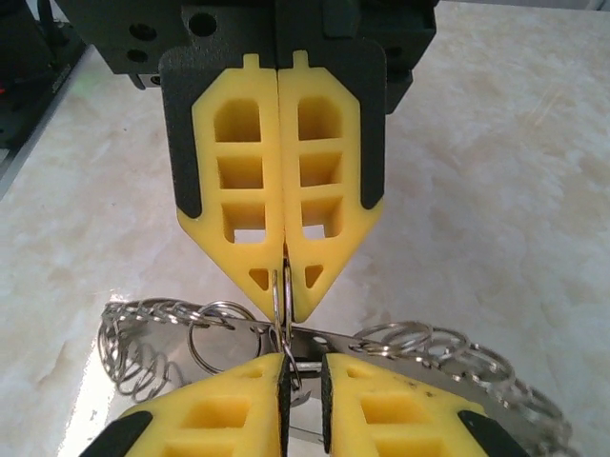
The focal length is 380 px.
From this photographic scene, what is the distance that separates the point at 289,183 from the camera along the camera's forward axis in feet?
0.29

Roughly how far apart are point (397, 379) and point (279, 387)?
0.02 metres

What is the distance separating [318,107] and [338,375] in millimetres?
61

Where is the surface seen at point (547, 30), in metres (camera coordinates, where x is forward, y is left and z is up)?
(0.512, -0.334, 0.279)

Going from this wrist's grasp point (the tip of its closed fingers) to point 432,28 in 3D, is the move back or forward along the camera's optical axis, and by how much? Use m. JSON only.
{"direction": "forward", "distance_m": 0.020}

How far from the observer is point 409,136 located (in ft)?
1.16

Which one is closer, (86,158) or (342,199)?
(342,199)

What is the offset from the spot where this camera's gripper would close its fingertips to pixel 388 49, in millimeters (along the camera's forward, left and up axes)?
(26, -26, 94)

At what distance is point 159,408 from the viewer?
0.07 m

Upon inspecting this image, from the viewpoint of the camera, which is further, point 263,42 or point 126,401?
point 126,401

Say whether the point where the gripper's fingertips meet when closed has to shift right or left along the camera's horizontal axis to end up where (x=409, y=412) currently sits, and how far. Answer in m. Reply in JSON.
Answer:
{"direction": "right", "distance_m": 0.019}

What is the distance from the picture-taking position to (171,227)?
0.897ft

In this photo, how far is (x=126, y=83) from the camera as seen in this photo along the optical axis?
0.37m

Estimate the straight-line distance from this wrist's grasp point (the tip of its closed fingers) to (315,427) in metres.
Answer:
0.13

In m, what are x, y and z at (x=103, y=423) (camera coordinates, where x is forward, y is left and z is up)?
(0.196, 0.107, -0.101)

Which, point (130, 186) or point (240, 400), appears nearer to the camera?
point (240, 400)

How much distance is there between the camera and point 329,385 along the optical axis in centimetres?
7.8

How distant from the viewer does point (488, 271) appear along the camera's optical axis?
10.64 inches

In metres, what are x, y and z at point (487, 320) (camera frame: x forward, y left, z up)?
(0.247, -0.121, -0.058)

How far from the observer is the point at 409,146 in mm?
346

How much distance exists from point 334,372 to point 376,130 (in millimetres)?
56

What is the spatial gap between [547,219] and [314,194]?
29.0 cm

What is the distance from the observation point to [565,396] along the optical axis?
22.2 cm

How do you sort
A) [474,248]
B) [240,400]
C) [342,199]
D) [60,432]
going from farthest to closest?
1. [474,248]
2. [60,432]
3. [342,199]
4. [240,400]

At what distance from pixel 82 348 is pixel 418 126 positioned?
0.33m

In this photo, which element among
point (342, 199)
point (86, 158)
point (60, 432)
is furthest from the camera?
point (86, 158)

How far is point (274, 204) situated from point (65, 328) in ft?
0.67
